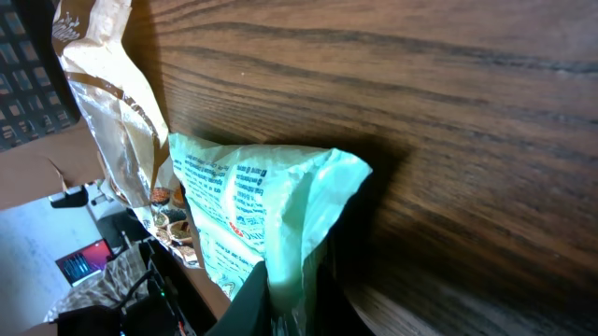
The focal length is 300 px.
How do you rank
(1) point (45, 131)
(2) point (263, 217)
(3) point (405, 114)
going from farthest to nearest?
(1) point (45, 131) → (2) point (263, 217) → (3) point (405, 114)

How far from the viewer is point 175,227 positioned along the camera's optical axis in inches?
8.67

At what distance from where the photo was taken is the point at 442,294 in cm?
7.0

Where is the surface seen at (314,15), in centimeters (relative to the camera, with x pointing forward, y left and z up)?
(6.8, -0.4, 3.4)

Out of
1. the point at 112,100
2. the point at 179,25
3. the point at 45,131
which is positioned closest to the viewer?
the point at 179,25

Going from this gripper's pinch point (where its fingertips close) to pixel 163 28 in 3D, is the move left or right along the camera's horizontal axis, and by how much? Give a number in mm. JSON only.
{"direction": "left", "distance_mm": 62}

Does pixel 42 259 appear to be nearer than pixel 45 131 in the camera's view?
No

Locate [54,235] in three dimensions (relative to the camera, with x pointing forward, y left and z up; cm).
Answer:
(392.0, 315.9, -90.4)

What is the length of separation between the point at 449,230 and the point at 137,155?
20.1cm

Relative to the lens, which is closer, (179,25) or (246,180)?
(246,180)

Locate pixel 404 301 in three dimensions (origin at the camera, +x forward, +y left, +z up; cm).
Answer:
(8.2, -2.9, -3.7)

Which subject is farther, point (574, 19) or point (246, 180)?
point (246, 180)

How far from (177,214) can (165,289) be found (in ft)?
0.975

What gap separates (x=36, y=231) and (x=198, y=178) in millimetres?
5027

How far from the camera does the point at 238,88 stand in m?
0.108

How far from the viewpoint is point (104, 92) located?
0.179 m

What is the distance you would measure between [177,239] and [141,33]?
0.140 metres

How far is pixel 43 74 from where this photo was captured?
1.470ft

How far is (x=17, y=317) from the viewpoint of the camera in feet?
12.169

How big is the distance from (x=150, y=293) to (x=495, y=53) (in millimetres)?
534

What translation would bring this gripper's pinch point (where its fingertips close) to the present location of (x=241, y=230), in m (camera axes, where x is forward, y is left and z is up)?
(0.003, 0.017, 0.014)

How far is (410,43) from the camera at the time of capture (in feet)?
0.176

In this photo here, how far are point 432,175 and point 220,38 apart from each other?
0.271 ft

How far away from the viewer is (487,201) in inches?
2.12

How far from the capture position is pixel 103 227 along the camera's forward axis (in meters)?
3.291

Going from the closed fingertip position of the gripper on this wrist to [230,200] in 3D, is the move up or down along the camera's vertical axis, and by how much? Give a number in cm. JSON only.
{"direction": "up", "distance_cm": 2.4}

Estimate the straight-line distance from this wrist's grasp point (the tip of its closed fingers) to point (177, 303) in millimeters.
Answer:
397
